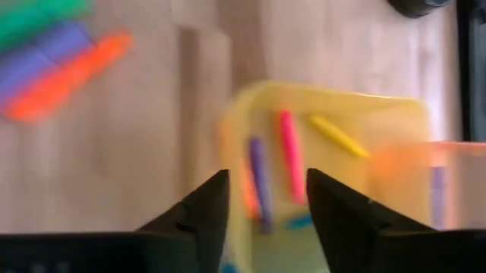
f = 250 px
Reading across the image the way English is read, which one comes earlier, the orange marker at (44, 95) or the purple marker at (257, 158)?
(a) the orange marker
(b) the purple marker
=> a
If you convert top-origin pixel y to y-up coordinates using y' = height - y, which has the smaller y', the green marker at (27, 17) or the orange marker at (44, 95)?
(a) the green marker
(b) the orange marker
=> b
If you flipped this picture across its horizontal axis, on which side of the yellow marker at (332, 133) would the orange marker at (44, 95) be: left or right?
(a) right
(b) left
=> b
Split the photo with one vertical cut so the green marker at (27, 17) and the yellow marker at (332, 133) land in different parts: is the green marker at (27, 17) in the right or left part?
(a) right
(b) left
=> b
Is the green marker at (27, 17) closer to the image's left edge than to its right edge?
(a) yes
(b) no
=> a
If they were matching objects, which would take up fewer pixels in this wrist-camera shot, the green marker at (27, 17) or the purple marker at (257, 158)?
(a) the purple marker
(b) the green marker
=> a
